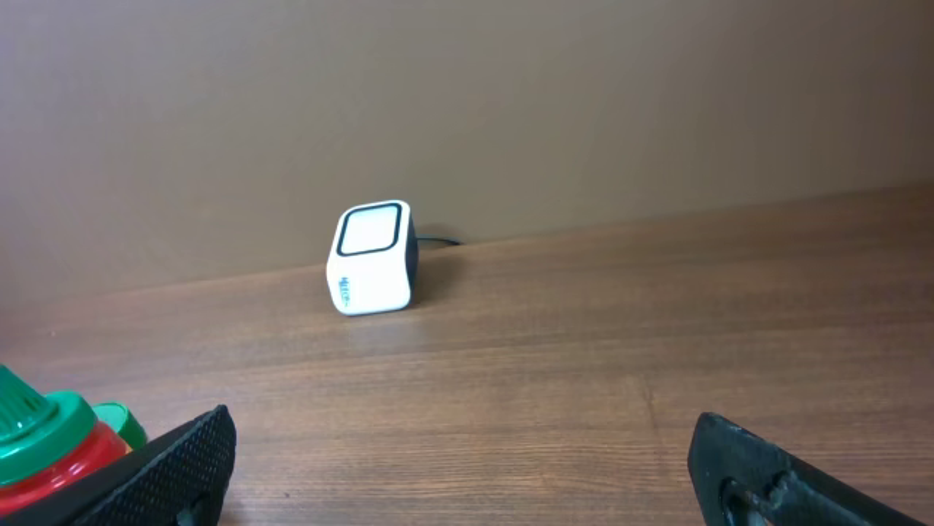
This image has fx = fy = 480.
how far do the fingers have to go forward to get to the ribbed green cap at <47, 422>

121 millimetres

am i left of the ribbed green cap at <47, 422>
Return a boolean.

false

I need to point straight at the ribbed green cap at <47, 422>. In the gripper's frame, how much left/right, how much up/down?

left 226 millimetres / down 114 millimetres

